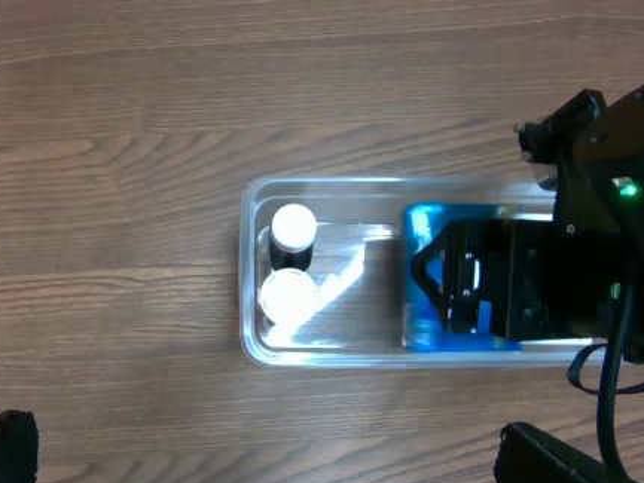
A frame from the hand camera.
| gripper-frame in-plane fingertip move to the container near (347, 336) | 71 millimeters right, 167 millimeters down. |
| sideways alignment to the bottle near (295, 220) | 19 millimeters right. |
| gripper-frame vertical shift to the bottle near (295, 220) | 39 millimeters down. |
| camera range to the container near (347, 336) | 422 millimeters. |
